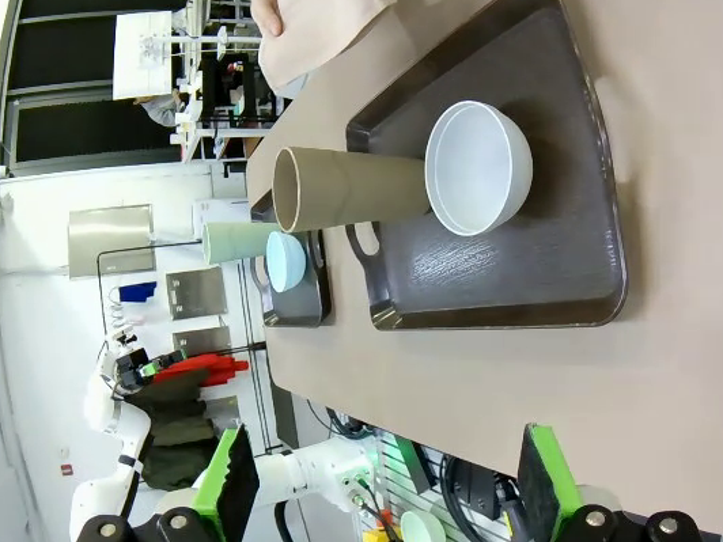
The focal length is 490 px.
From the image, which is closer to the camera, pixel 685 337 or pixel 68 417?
pixel 685 337

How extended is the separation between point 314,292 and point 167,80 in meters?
2.850

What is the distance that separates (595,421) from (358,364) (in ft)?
1.494

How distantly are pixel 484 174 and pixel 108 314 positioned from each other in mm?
4511

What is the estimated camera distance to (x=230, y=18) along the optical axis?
3493 millimetres

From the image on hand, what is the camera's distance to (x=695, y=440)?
0.918ft

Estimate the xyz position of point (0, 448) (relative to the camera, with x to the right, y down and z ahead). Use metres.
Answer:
(-3.180, 1.502, 3.288)

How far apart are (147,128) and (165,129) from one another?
17.6 cm

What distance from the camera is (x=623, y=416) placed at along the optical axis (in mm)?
341

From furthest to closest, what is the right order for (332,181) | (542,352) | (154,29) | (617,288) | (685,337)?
1. (154,29)
2. (332,181)
3. (542,352)
4. (617,288)
5. (685,337)

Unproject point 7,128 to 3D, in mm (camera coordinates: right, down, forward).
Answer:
(-3338, -1385, 3672)

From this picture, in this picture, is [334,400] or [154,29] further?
[154,29]

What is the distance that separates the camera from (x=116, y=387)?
1.063 metres

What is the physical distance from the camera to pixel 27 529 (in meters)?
3.387

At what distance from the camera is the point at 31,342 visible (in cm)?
382.4

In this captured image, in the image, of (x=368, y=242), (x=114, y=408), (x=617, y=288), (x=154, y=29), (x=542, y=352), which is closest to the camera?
(x=617, y=288)

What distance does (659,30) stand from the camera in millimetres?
273

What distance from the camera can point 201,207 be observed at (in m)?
4.570

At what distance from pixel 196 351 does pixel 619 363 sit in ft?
15.263

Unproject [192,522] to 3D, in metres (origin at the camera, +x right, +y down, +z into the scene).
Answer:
(-0.037, 0.053, 0.092)

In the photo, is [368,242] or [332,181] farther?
[368,242]

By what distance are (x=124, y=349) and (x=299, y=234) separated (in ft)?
1.806

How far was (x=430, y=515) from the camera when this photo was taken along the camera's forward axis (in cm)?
85.6
